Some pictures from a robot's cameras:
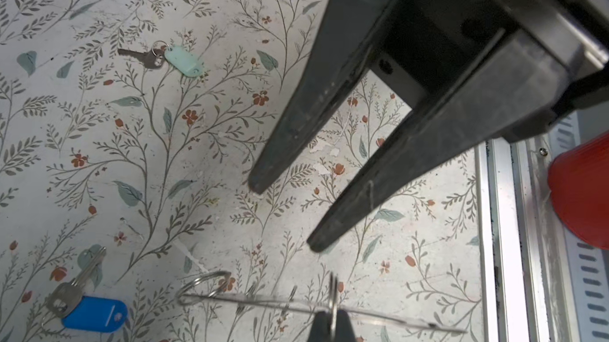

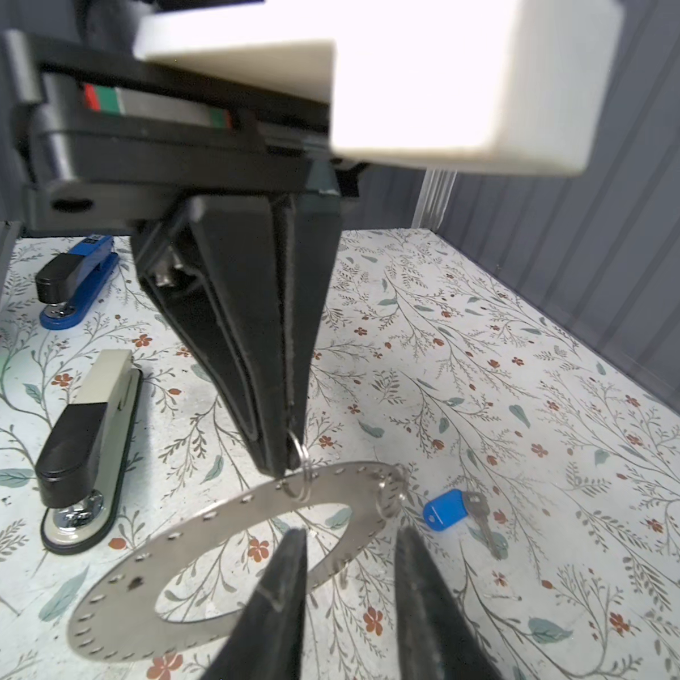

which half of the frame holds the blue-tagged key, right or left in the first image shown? Left.
